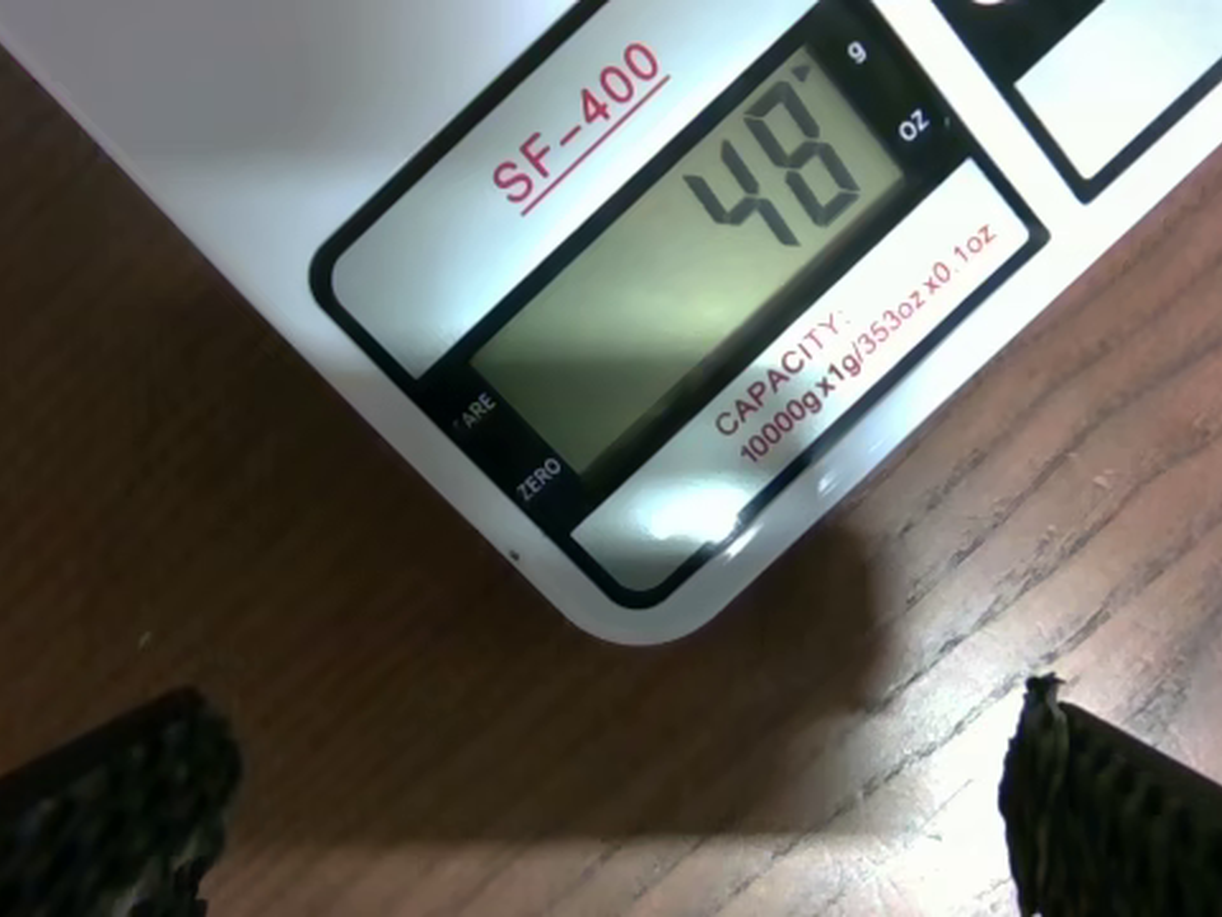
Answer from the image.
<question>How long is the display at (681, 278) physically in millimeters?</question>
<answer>approximately 52 millimetres</answer>
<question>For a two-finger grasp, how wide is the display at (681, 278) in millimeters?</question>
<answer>approximately 20 millimetres</answer>
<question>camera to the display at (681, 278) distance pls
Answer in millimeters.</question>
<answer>approximately 95 millimetres</answer>
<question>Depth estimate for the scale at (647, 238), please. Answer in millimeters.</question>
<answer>approximately 94 millimetres</answer>
